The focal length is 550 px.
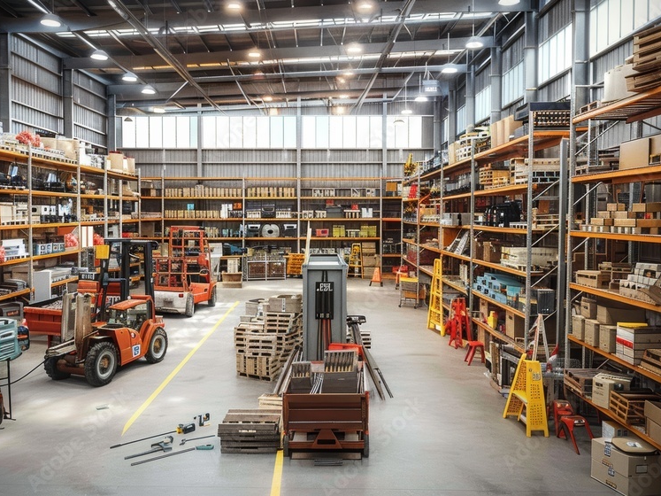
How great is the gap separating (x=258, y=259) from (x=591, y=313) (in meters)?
18.1

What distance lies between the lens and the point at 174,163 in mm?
26868

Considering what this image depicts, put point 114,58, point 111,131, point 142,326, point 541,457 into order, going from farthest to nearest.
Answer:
point 111,131
point 114,58
point 142,326
point 541,457

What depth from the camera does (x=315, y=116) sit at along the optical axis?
2710cm

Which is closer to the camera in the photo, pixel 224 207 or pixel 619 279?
pixel 619 279

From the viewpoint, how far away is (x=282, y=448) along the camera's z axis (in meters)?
6.91

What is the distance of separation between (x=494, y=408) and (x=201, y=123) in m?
22.0

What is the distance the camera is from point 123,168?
71.6 feet

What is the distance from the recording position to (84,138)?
23402 mm

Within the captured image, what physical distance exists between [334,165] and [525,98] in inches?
486

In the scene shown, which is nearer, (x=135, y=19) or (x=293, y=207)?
(x=135, y=19)

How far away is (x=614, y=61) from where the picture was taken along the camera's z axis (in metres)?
11.4

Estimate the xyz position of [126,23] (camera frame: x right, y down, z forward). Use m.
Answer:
(-6.01, -6.62, 15.94)

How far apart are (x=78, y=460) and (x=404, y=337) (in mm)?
8580

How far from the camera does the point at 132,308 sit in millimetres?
10701

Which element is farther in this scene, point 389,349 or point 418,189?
point 418,189

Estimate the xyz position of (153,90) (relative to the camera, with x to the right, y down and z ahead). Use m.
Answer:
(-6.82, -6.05, 20.86)

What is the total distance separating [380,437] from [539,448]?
1996 mm

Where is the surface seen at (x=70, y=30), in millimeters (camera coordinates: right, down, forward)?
(-7899, -6595, 16314)

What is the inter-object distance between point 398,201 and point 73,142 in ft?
48.5

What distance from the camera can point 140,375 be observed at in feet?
33.2

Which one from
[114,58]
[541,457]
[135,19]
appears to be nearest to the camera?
[541,457]

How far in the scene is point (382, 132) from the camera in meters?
27.1
